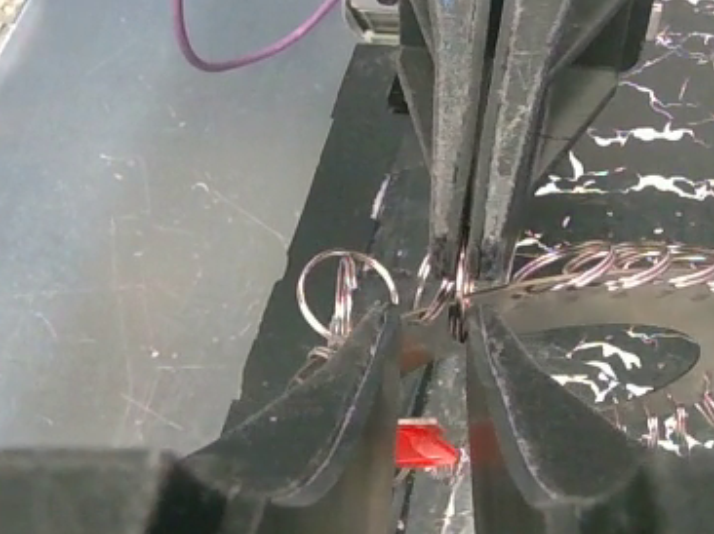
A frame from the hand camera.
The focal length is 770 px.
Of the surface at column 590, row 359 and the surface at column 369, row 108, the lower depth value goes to the surface at column 590, row 359.
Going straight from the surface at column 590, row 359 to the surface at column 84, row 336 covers 355 mm.
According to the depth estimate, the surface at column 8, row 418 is 567 mm from the camera.
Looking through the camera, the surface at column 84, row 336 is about 568 mm away.
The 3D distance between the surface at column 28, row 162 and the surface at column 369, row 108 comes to 310 mm.
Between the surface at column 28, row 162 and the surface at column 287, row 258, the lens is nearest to the surface at column 287, row 258.
